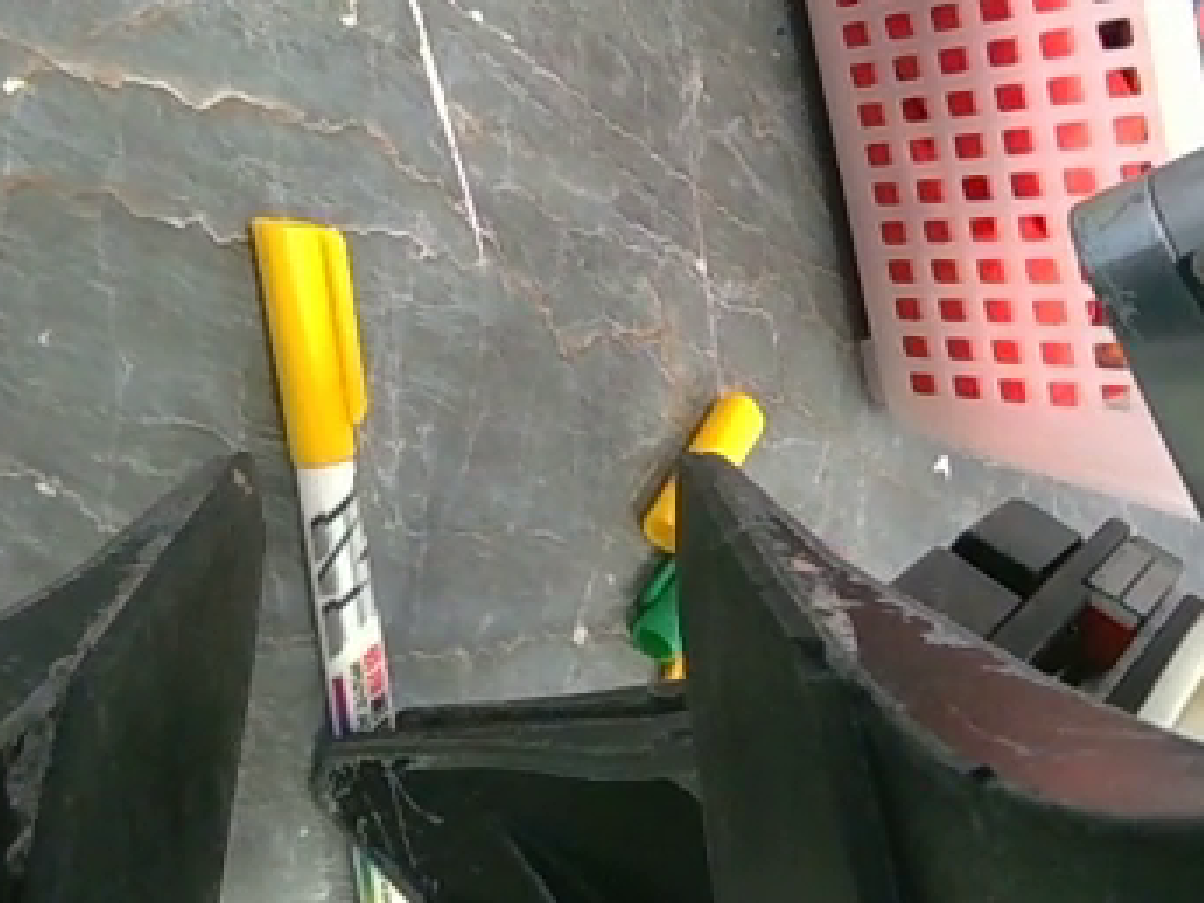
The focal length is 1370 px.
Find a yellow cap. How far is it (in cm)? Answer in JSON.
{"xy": [299, 253], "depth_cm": 22.8}
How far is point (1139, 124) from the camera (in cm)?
29.3
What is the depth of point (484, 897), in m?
0.209
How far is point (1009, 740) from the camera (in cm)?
7.5
